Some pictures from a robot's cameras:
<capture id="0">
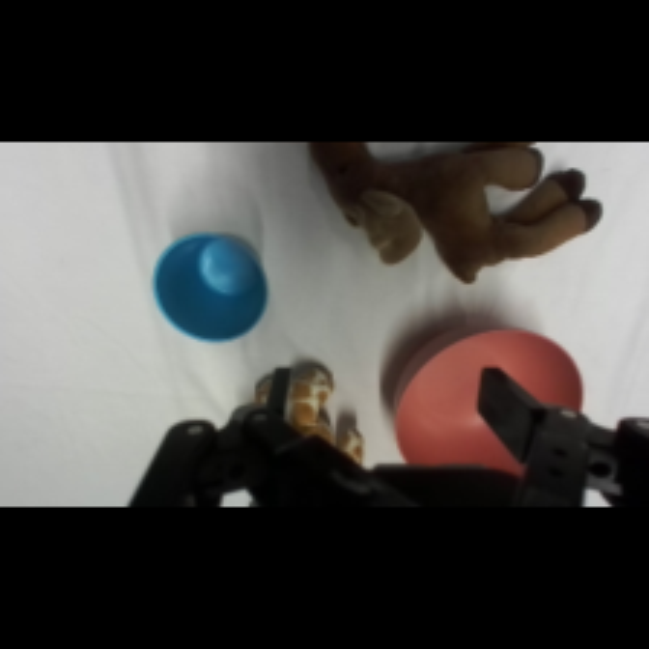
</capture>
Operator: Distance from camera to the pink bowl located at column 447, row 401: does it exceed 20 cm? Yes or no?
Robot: yes
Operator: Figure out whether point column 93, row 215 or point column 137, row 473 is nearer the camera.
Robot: point column 93, row 215
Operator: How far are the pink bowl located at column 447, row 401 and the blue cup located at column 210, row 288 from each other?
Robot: 27.2 cm
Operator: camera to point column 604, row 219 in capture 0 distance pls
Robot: 32.6 cm
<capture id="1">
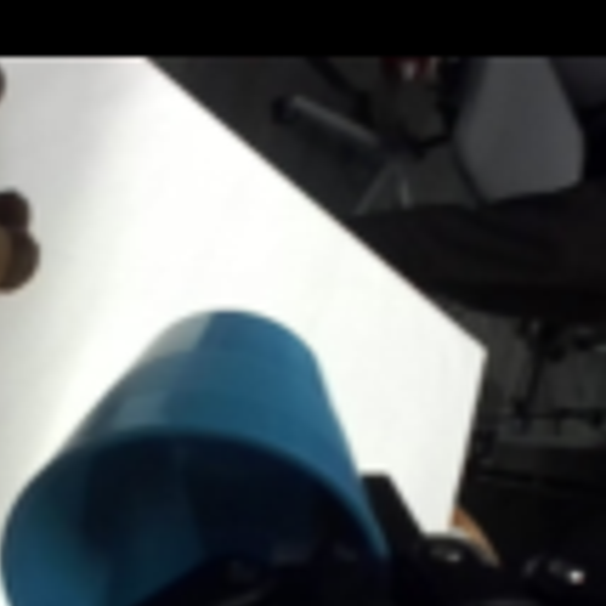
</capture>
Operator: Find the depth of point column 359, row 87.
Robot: 169.7 cm
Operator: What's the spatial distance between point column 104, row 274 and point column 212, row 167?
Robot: 10.9 cm
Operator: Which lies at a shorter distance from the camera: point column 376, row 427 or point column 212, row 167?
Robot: point column 212, row 167
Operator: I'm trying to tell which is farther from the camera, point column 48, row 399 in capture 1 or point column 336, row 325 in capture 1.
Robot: point column 336, row 325 in capture 1
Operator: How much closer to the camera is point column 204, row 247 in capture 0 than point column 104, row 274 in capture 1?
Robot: 6.7 cm
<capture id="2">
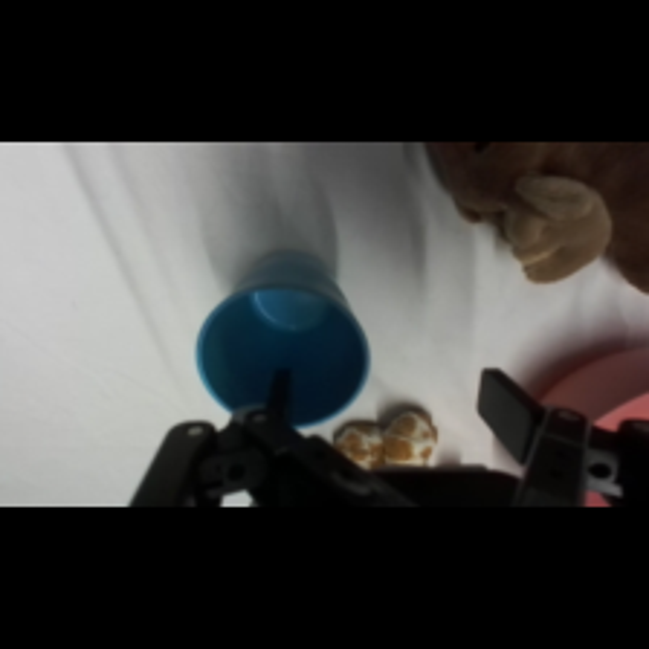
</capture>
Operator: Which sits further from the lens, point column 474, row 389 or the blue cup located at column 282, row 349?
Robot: point column 474, row 389
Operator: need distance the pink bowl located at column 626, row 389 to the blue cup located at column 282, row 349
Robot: 20.6 cm
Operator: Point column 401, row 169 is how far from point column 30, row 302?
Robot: 25.1 cm
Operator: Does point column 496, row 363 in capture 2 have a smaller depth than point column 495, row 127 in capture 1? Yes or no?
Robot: yes
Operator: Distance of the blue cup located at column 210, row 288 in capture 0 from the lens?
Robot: 32.4 cm
